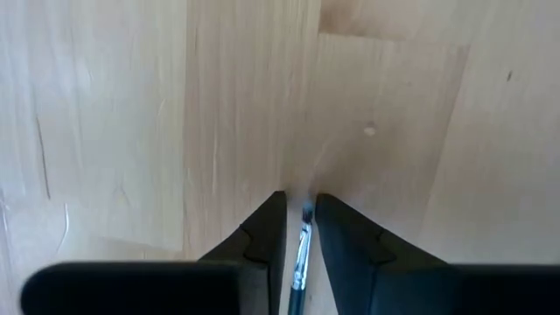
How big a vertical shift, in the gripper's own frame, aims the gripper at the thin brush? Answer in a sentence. Viewed through the wrist-mounted camera, the thin brush is displaced vertically from the gripper's boresight by 2.4cm down.
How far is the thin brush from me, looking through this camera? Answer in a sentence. The distance from the camera to the thin brush is 11.3cm.
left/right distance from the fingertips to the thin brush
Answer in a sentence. The side offset from the fingertips to the thin brush works out to 0.1cm to the left.
